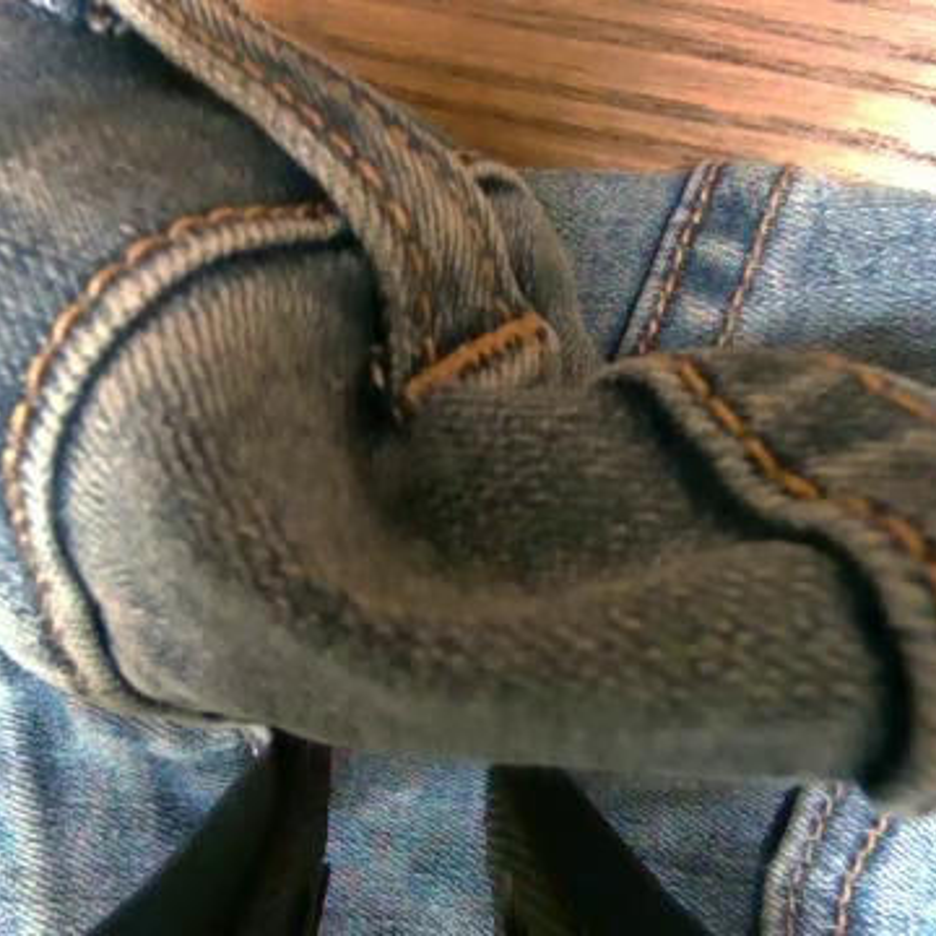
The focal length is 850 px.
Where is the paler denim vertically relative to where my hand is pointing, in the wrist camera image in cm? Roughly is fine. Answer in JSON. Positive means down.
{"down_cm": -4}

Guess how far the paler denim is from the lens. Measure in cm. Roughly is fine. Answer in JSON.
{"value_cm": 7}

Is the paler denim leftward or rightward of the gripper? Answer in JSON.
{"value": "right"}

